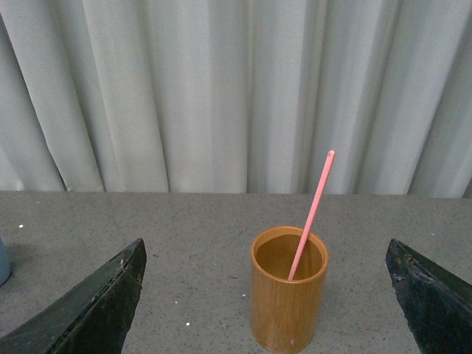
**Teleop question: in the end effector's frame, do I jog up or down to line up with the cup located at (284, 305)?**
Down.

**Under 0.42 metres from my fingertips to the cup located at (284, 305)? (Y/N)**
Y.

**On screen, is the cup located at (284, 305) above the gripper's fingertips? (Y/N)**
N.

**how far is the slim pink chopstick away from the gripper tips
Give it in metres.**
About 0.198 metres.

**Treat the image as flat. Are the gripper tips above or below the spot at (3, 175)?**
Below.

